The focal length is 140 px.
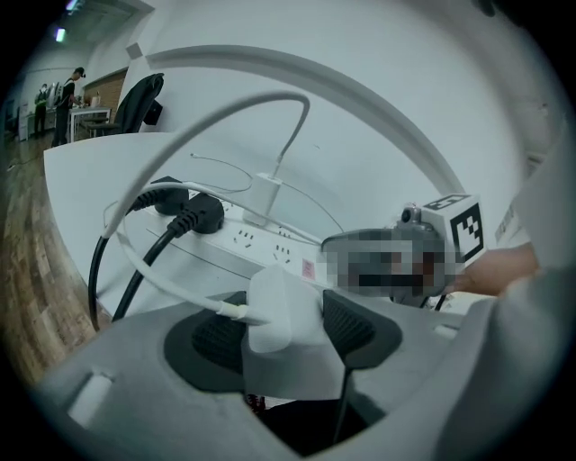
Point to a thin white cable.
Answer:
(162, 279)

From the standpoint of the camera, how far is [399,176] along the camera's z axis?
0.87 m

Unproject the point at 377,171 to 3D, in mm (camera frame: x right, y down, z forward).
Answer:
(693, -448, 894)

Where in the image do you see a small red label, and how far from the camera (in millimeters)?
(310, 268), 144 millimeters

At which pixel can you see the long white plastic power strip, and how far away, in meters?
(260, 248), 0.134 meters

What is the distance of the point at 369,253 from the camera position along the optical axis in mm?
133

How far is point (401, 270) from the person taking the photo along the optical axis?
121mm

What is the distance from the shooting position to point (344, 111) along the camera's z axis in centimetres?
75.4

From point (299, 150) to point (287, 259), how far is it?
3.359 feet

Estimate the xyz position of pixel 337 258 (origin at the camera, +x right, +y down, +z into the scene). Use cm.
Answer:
(6.0, 3.6, 15.6)

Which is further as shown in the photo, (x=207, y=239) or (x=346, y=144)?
(x=346, y=144)

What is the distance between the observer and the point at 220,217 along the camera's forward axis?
122 mm

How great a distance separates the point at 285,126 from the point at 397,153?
34.71 inches

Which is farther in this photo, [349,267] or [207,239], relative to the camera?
[349,267]

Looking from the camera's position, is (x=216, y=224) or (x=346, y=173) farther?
(x=346, y=173)

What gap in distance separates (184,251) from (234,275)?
58 millimetres

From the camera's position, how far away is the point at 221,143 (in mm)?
683

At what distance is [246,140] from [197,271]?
1.17 meters

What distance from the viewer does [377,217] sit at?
1.05 m

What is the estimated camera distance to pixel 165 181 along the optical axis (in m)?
0.10
